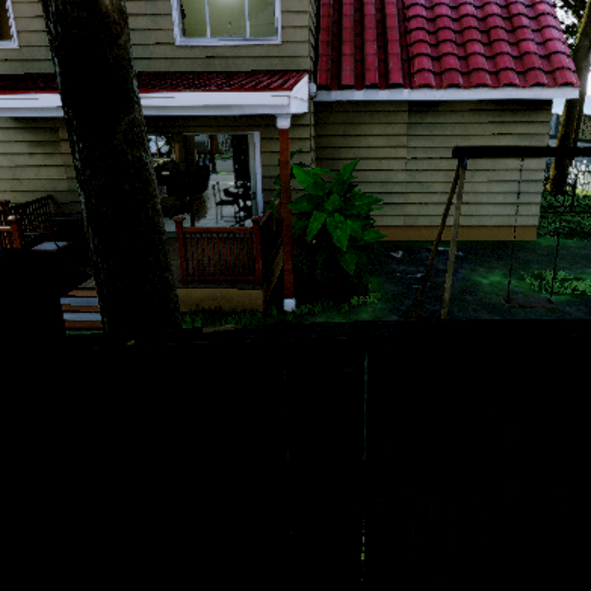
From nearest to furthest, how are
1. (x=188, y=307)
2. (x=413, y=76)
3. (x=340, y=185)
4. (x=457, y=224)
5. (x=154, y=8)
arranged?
(x=457, y=224) → (x=340, y=185) → (x=188, y=307) → (x=154, y=8) → (x=413, y=76)

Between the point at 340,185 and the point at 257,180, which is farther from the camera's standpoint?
the point at 257,180

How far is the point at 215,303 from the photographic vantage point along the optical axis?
24.4ft

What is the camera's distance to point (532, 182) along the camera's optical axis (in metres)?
10.1

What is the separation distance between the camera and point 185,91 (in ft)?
20.1

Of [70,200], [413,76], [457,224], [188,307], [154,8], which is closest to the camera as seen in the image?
[457,224]

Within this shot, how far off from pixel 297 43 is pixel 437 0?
401 centimetres

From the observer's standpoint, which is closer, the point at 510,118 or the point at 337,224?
the point at 337,224

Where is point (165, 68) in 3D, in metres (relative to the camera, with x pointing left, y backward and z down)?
(2.46, -9.00, -4.35)

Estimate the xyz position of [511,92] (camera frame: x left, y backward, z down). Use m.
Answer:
(-4.31, -9.06, -4.06)

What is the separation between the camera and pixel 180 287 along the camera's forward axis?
7.39 metres

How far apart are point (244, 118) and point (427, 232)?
15.5ft

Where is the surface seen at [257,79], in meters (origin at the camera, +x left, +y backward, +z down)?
(0.59, -7.43, -3.45)

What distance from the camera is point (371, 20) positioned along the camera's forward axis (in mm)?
10009

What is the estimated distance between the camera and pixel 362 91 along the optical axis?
9346mm

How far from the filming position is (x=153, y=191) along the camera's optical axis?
8.94ft

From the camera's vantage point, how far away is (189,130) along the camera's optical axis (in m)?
9.40

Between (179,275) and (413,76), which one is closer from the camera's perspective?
(179,275)

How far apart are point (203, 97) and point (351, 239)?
2722mm

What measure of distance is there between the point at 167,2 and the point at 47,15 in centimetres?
758

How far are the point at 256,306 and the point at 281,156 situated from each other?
226cm

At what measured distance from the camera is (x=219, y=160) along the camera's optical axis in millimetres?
30816

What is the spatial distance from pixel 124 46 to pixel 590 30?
50.7 feet
